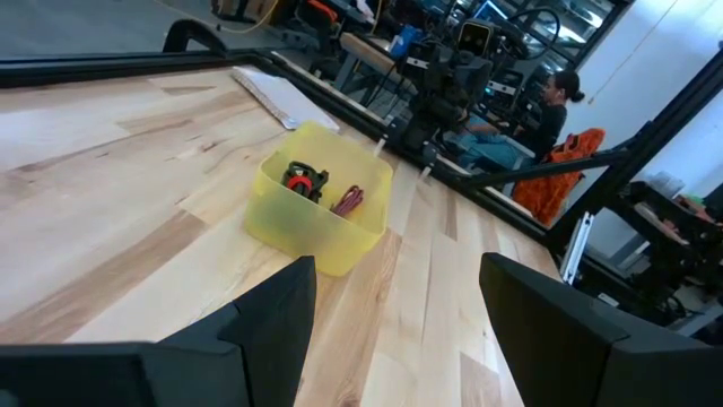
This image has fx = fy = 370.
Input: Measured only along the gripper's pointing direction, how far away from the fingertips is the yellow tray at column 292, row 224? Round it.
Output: 21 cm.
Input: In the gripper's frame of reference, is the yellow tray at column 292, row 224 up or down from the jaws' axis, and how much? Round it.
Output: Down: 7 cm.
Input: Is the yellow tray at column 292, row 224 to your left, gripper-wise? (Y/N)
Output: Y.
